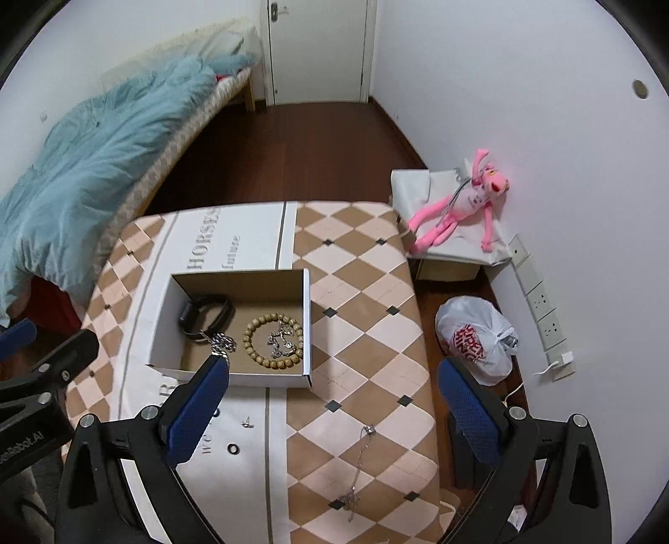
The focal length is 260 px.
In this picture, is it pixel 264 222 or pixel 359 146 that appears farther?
pixel 359 146

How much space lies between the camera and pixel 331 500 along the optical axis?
8.23 inches

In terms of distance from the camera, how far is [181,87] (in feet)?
2.412

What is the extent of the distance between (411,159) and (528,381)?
1.313 meters

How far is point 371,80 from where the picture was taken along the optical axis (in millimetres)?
1744

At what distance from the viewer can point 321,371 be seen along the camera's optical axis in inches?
11.56

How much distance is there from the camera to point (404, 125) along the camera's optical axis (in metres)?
1.369

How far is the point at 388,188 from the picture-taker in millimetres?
1204

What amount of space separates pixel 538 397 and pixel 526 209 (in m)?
0.553

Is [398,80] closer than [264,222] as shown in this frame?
No

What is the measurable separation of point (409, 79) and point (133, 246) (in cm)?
158.4

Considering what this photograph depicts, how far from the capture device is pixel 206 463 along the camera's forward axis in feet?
0.728

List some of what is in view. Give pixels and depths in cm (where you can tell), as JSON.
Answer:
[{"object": "wooden bead bracelet", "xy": [273, 342]}, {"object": "black wristband", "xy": [206, 315], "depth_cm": 32.4}, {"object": "tabletop", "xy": [360, 293], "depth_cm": 35.2}, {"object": "silver chain", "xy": [222, 342]}, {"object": "shallow cardboard box", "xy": [307, 322], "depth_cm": 25.0}]

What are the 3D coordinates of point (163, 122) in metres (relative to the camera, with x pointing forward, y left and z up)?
(0.583, 0.553, 0.530)

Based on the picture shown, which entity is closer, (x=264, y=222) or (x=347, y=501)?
(x=347, y=501)

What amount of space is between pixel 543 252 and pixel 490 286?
29.7 centimetres

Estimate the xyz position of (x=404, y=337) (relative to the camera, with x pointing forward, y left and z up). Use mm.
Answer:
(318, -91, -67)

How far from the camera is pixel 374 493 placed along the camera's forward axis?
0.701 feet
